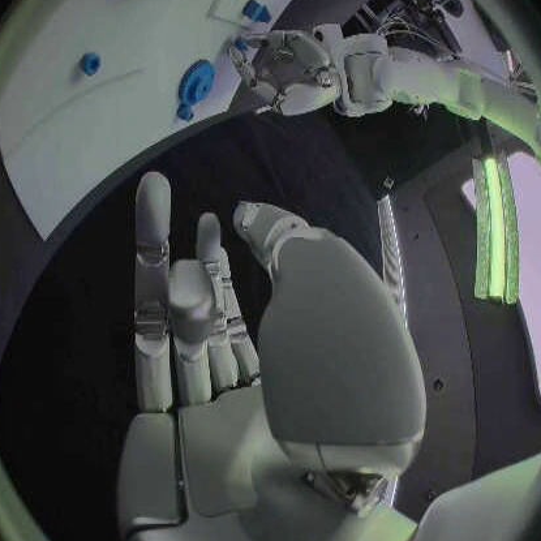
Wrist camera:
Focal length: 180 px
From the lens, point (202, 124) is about 0.30 metres away.
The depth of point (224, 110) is 0.33 metres.
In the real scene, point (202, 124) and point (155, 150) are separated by 0.12 metres, point to point.
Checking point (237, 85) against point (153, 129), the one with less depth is point (153, 129).
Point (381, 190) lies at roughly 2.22 metres from the camera.
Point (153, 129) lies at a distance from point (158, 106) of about 0.03 metres.
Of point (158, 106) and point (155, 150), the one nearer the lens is point (158, 106).
